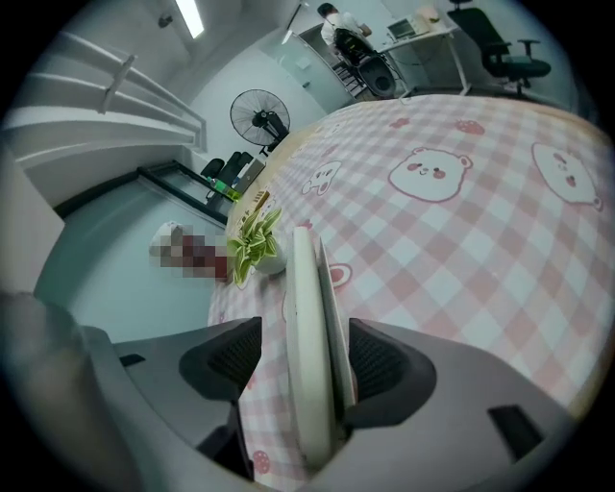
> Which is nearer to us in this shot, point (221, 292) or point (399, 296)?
Point (399, 296) is the nearer one.
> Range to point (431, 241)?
The depth is 94mm.
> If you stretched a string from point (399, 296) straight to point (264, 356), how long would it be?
About 169mm.
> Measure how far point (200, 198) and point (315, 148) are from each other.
Around 1808mm.
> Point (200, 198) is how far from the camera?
1528mm from the camera.
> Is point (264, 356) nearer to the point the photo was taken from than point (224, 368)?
no
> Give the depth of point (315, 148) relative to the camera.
About 359mm.
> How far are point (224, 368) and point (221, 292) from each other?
It's about 353mm.
